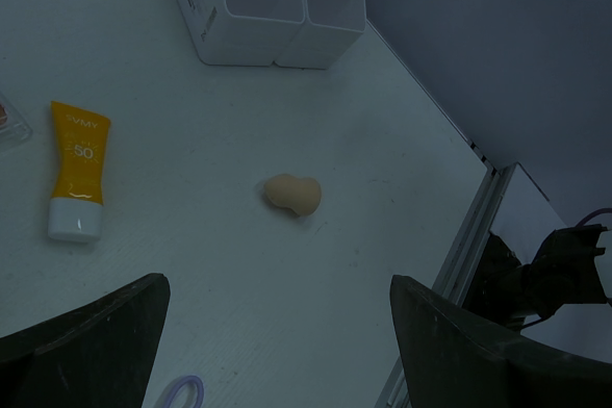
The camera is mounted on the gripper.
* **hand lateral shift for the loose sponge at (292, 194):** 5 mm right.
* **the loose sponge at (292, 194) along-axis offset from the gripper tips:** 201 mm.
